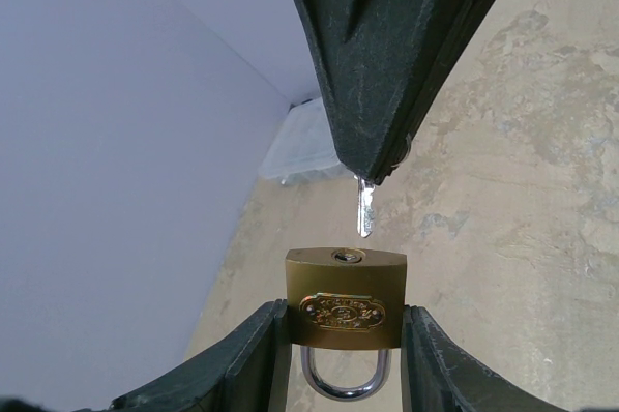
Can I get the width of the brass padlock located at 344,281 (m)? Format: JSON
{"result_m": 0.035}

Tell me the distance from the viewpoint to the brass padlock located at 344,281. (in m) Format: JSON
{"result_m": 0.130}

